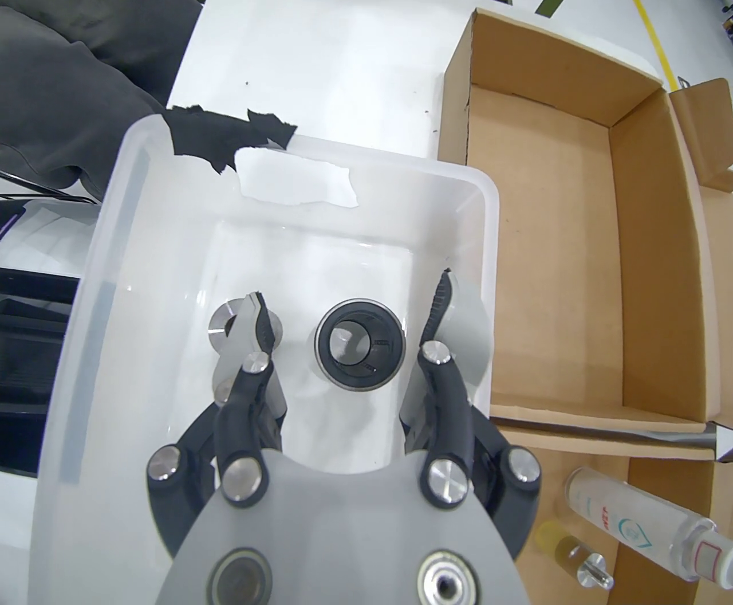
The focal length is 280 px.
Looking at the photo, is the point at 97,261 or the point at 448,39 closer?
the point at 97,261

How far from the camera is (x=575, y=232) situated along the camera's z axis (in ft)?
0.854

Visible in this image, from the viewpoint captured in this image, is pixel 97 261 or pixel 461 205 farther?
pixel 461 205

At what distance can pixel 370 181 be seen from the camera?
0.526ft

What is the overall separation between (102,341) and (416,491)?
154 millimetres

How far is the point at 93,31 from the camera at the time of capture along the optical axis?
12.52 inches

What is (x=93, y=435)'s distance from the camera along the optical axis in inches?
4.97

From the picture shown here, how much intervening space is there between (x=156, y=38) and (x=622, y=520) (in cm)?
72.8

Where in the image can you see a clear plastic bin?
[92, 322]

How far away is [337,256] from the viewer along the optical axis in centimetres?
23.3

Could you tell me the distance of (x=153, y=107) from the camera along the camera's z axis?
33.1cm

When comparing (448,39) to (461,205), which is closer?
(461,205)

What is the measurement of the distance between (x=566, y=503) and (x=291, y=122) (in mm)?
418

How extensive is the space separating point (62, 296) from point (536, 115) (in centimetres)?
79.2

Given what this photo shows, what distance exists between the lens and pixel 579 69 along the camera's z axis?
9.38 inches

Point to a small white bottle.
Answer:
(640, 525)

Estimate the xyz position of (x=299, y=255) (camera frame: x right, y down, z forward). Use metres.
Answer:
(-0.049, -0.030, 0.229)

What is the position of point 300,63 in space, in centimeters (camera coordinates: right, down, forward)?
(-5.8, -22.9, 26.4)

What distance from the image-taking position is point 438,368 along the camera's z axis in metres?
0.083
